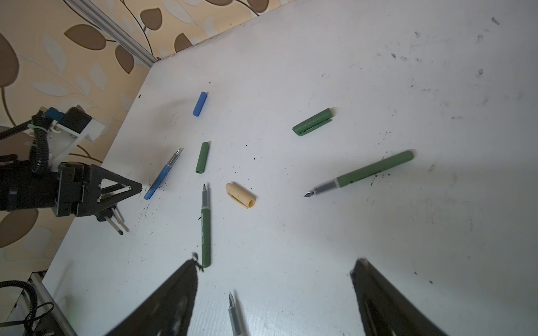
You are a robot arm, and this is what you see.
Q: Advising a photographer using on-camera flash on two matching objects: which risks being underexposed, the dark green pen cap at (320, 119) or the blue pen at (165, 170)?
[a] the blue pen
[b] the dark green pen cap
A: [a]
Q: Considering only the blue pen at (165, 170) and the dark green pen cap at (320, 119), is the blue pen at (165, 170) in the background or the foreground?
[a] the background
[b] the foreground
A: [a]
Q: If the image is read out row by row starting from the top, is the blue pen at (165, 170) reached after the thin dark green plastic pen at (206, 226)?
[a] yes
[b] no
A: [b]
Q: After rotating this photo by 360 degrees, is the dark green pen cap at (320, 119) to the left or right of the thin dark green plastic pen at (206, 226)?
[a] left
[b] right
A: [b]
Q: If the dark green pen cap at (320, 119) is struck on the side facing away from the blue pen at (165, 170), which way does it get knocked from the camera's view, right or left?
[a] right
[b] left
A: [b]
